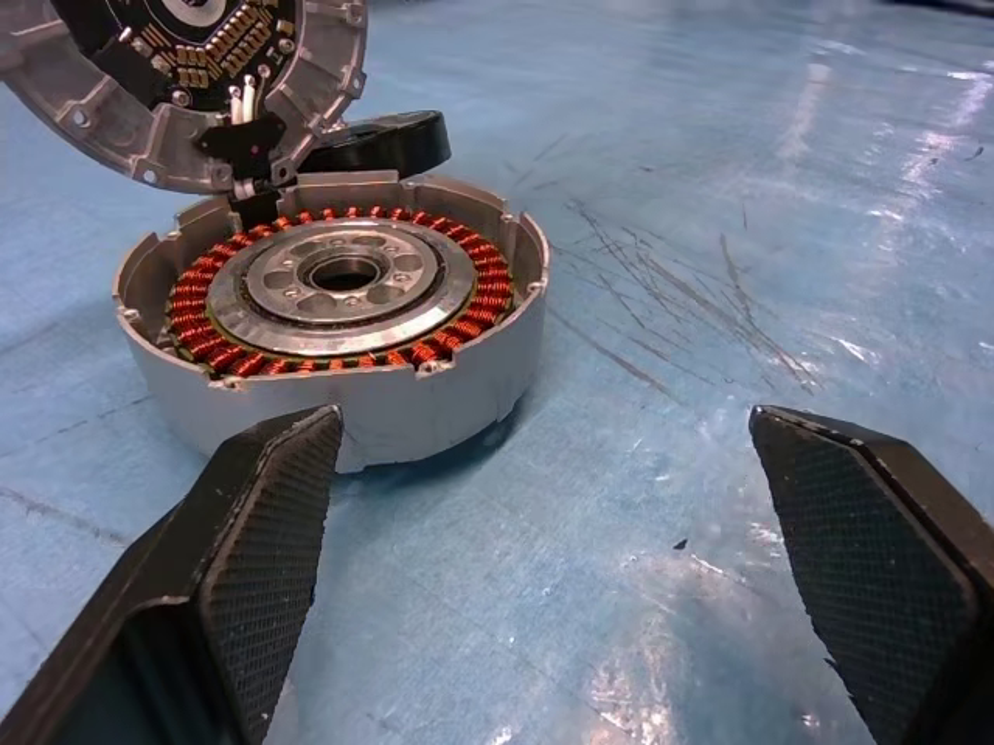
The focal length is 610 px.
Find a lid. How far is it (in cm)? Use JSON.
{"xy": [198, 97], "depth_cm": 14.9}
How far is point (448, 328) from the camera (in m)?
0.13
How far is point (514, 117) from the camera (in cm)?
33.9
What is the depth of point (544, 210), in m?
0.24
